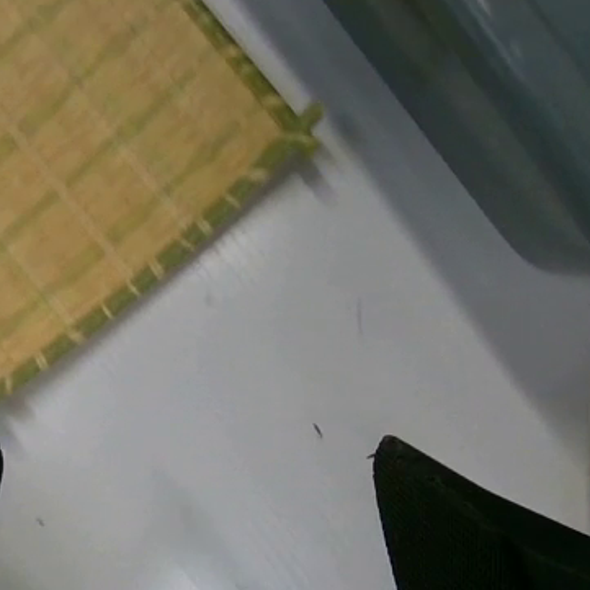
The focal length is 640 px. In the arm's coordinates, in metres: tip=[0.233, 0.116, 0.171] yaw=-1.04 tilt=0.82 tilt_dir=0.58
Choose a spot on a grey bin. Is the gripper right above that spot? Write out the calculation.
Grey bin: pixel (579, 170)
Where the gripper would land: (219, 387)
Offset right in the image ≈ 0.118 m
Offset up in the image ≈ 0.078 m
Image right, in the arm's axes = (cos(yaw), sin(yaw)) = (cos(-1.04), sin(-1.04)) = (0.506, -0.862)
Image up, in the arm's axes = (-sin(yaw), cos(yaw)) = (0.862, 0.506)
Move = offset right × image right + offset up × image up = 0.118 × (0.506, -0.862) + 0.078 × (0.862, 0.506) = (0.127, -0.062) m
Goal = tip + move = (0.233, 0.116) + (0.127, -0.062) = (0.360, 0.054) m
Distance to move = √(0.127² + (-0.062)²) = 0.141 m
Lined up (within 0.02 m)? 0.141 ≥ 0.02, so no
